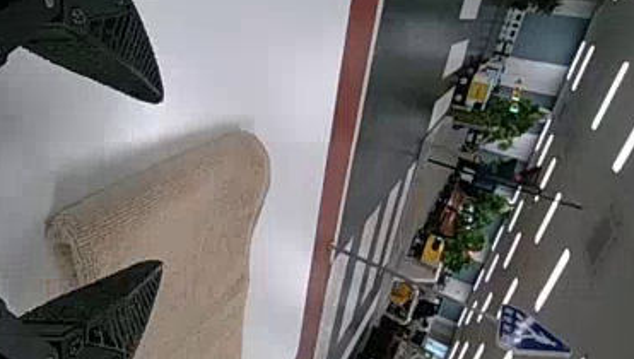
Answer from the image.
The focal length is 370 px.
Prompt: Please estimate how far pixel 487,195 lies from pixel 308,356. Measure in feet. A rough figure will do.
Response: ~33 feet

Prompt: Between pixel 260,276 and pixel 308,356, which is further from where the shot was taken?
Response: It would be pixel 308,356.

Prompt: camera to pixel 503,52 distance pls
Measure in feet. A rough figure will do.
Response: Approximately 43 feet.

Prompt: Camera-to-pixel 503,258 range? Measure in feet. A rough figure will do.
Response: Roughly 37 feet.

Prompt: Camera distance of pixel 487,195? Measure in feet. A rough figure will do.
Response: It's roughly 41 feet from the lens.

